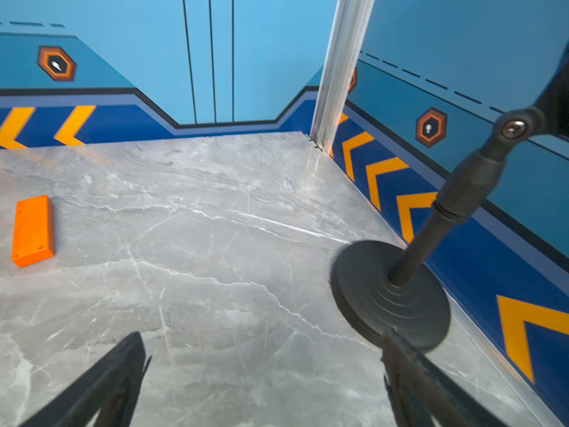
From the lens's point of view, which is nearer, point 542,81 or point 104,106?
point 542,81

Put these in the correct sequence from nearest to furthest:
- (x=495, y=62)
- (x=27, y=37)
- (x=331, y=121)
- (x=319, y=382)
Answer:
(x=319, y=382) < (x=495, y=62) < (x=27, y=37) < (x=331, y=121)

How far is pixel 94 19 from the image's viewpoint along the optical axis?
0.307 meters

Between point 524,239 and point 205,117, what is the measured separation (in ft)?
1.548

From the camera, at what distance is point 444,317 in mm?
238

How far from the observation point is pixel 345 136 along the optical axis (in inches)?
19.57

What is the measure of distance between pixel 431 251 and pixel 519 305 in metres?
0.146

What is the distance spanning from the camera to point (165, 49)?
0.358 meters

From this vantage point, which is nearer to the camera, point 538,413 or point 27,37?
point 538,413

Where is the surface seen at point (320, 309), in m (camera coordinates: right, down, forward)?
(0.035, 0.088, 0.243)

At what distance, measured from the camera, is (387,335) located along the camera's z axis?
3.83 inches

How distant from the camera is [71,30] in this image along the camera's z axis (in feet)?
0.995

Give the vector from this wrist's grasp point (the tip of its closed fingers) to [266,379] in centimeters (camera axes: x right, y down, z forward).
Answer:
(-0.8, 7.5, 9.8)

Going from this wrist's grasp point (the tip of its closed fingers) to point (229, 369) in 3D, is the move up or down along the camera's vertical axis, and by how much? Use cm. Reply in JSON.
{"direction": "down", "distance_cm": 6.9}

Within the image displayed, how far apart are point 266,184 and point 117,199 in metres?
0.206

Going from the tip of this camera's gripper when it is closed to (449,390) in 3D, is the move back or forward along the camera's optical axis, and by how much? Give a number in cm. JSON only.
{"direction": "back", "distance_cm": 2.6}

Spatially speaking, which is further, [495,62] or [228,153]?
[228,153]

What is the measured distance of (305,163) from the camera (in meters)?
0.426

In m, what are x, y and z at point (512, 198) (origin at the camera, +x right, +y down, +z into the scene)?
(0.232, -0.015, 0.266)

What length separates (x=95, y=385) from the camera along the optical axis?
0.215 feet

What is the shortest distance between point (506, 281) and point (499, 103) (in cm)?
17.4

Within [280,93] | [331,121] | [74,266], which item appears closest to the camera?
[74,266]

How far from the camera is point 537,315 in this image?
0.853 ft

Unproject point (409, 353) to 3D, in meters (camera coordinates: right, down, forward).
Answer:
(0.041, 0.043, 0.084)

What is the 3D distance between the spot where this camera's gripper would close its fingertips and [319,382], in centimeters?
13.5

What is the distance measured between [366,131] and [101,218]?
43.0 cm

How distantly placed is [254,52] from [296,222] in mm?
294
